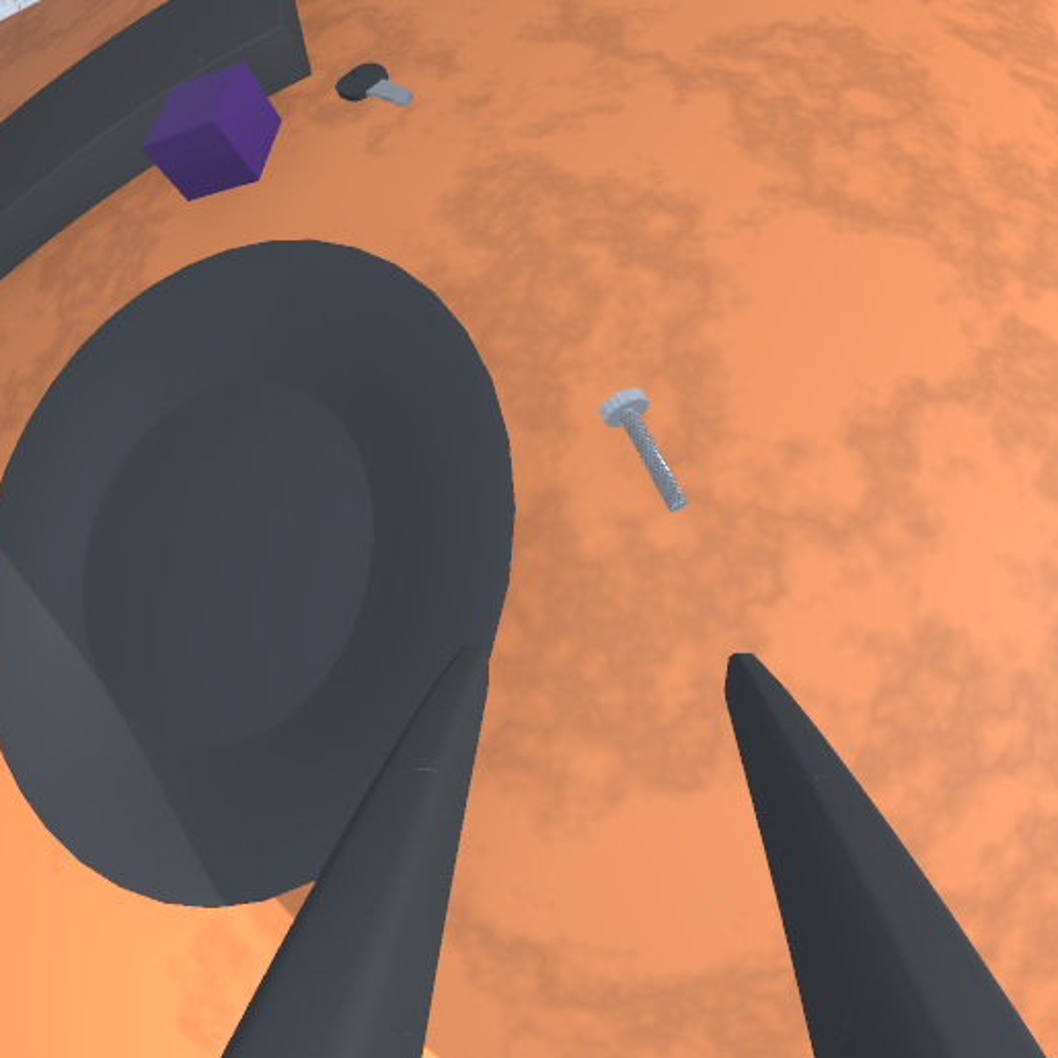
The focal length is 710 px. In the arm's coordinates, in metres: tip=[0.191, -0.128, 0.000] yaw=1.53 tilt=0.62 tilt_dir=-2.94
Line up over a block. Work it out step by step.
Block: at (214, 132)
Going straight down, the gripper lands at: (626, 684)
Gap right in the image ≈ -0.142 m
Gap up in the image ≈ 0.176 m
Image right, in the arm's axes = (cos(yaw), sin(yaw)) = (cos(1.53), sin(1.53)) = (0.041, 0.999)
Image up, in the arm's axes = (-sin(yaw), cos(yaw)) = (-0.999, 0.041)
Move = gap right * image right + gap up * image up = -0.142 * (0.041, 0.999) + 0.176 * (-0.999, 0.041) = (-0.182, -0.135) m
Target = tip + move = (0.191, -0.128) + (-0.182, -0.135) = (0.009, -0.263) m
Length of the move = sqrt((-0.182)^2 + (-0.135)^2) = 0.227 m
Lined up before the move (within 0.02 m)? 0.227 >= 0.02, so no
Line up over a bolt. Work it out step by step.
Bolt: at (629, 418)
Going straight down, the gripper lands at: (626, 684)
Gap right in the image ≈ 0.000 m
Gap up in the image ≈ 0.062 m
Image right, in the arm's axes = (cos(yaw), sin(yaw)) = (cos(1.53), sin(1.53)) = (0.041, 0.999)
Image up, in the arm's axes = (-sin(yaw), cos(yaw)) = (-0.999, 0.041)
Move = gap right * image right + gap up * image up = 0.000 * (0.041, 0.999) + 0.062 * (-0.999, 0.041) = (-0.062, 0.003) m
Target = tip + move = (0.191, -0.128) + (-0.062, 0.003) = (0.129, -0.125) m
Length of the move = sqrt((-0.062)^2 + 0.003^2) = 0.062 m
Lined up before the move (within 0.02 m)? 0.062 >= 0.02, so no
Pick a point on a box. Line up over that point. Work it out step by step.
Box: at (74, 148)
Going straight down, the gripper lands at: (626, 684)
Gap right in the image ≈ -0.233 m
Gap up in the image ≈ 0.204 m
Image right, in the arm's axes = (cos(yaw), sin(yaw)) = (cos(1.53), sin(1.53)) = (0.041, 0.999)
Image up, in the arm's axes = (-sin(yaw), cos(yaw)) = (-0.999, 0.041)
Move = gap right * image right + gap up * image up = -0.233 * (0.041, 0.999) + 0.204 * (-0.999, 0.041) = (-0.213, -0.224) m
Target = tip + move = (0.191, -0.128) + (-0.213, -0.224) = (-0.022, -0.352) m
Length of the move = sqrt((-0.213)^2 + (-0.224)^2) = 0.309 m
Lined up before the move (within 0.02 m)? 0.309 >= 0.02, so no
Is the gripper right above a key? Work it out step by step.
Key: at (370, 85)
Going straight down, the gripper lands at: (626, 684)
Gap right in the image ≈ -0.100 m
Gap up in the image ≈ 0.217 m
Image right, in the arm's axes = (cos(yaw), sin(yaw)) = (cos(1.53), sin(1.53)) = (0.041, 0.999)
Image up, in the arm's axes = (-sin(yaw), cos(yaw)) = (-0.999, 0.041)
Move = gap right * image right + gap up * image up = -0.100 * (0.041, 0.999) + 0.217 * (-0.999, 0.041) = (-0.221, -0.091) m
Target = tip + move = (0.191, -0.128) + (-0.221, -0.091) = (-0.030, -0.219) m
Length of the move = sqrt((-0.221)^2 + (-0.091)^2) = 0.239 m
Lined up (within 0.02 m)? 0.239 >= 0.02, so no
